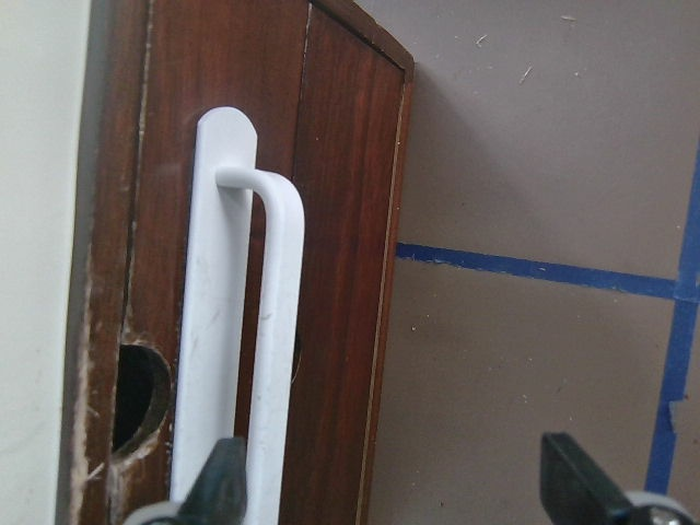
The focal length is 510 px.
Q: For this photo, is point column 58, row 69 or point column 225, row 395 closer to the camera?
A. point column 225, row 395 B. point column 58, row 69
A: B
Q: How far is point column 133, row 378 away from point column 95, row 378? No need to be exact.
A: 16 millimeters
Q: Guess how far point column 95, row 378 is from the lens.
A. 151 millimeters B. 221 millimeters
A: A
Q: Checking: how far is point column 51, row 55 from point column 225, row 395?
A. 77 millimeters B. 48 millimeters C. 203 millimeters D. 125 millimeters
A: D
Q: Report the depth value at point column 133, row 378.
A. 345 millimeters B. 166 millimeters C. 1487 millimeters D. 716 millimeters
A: B
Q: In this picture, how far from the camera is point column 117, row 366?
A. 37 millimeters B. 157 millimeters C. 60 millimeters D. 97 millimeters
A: B
